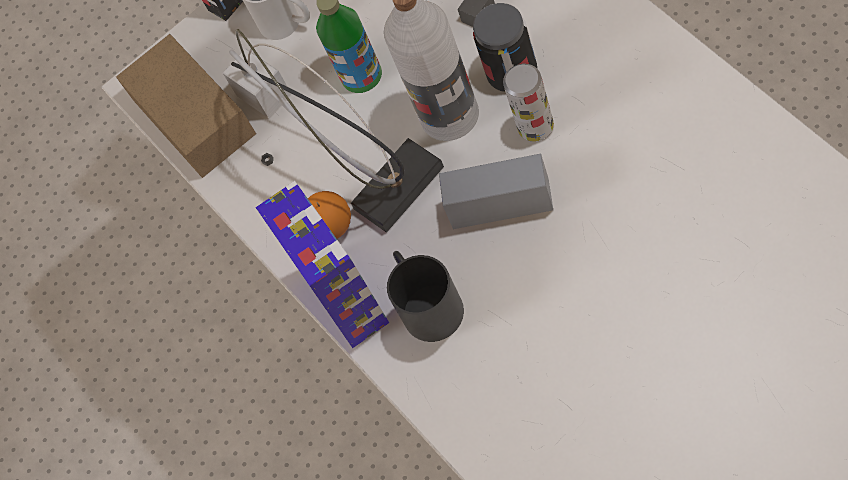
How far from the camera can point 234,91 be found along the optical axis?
7.639 ft

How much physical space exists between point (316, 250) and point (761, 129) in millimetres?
655

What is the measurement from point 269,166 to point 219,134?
0.089 meters

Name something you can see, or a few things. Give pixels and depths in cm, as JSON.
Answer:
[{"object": "can", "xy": [528, 102], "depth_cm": 210.1}, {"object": "box", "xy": [323, 263], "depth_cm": 194.1}]

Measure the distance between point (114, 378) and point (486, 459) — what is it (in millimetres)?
1334

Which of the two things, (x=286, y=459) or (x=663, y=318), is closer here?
(x=663, y=318)

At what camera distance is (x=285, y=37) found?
237.3cm

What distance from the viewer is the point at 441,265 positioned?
2040 mm

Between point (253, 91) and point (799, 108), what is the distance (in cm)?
129.7

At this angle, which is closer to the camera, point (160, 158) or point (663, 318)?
point (663, 318)

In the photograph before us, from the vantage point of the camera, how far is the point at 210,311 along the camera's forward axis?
10.373 feet

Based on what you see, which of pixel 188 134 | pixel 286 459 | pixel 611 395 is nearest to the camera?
pixel 611 395

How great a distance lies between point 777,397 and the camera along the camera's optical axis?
1970 millimetres

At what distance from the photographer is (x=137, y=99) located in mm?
2291

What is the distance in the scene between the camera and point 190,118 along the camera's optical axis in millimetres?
2257

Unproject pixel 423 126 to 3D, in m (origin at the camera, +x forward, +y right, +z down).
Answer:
(2.230, -0.001, -0.165)

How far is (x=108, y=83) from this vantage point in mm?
2407

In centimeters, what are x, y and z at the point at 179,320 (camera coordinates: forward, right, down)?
(316.8, -50.4, 16.6)
